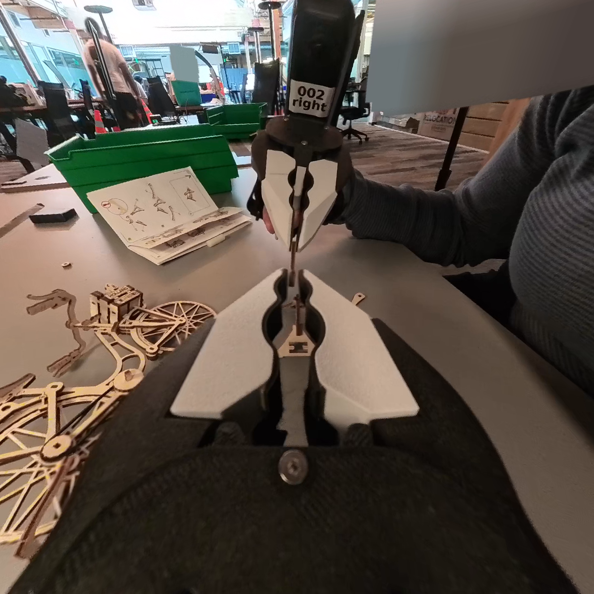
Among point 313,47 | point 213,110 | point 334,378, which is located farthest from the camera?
point 213,110

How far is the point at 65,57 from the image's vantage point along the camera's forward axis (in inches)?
178.35

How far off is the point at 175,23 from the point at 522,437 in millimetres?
7283

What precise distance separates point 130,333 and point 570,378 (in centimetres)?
34.0

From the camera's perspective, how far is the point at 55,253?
353 millimetres

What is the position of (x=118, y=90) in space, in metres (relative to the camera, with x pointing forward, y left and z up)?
(2.887, 2.066, 2.392)

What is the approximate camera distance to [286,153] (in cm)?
22.3

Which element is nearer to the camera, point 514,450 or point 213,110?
point 514,450

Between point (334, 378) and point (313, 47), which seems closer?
point (334, 378)

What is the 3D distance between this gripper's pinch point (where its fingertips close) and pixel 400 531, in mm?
124

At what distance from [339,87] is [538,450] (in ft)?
3.871

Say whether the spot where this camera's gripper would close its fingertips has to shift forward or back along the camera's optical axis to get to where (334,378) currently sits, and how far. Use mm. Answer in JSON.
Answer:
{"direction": "back", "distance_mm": 79}

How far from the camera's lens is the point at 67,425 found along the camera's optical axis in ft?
0.439

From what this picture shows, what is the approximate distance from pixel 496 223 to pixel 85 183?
0.624 meters

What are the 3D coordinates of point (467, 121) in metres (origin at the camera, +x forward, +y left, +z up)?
(3.599, -2.464, 2.536)

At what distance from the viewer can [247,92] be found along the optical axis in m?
4.894

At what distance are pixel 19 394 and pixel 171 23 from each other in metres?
7.177

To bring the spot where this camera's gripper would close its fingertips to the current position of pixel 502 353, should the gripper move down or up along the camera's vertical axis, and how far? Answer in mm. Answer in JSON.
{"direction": "down", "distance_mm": 60}

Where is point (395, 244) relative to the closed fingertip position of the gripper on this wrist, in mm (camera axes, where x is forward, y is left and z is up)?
(188, -134, 56)

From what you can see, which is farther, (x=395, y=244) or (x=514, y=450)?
(x=395, y=244)

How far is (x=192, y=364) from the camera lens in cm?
7.6

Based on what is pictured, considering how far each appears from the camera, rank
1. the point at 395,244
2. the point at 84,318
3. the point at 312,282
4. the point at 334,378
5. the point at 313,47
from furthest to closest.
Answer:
the point at 395,244, the point at 84,318, the point at 313,47, the point at 312,282, the point at 334,378

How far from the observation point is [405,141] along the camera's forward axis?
4379 millimetres

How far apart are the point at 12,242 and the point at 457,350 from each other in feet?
2.016

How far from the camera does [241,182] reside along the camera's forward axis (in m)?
0.577

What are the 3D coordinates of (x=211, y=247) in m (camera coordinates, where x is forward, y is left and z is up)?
(0.350, 0.121, 0.070)

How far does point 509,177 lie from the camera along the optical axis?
0.262 metres
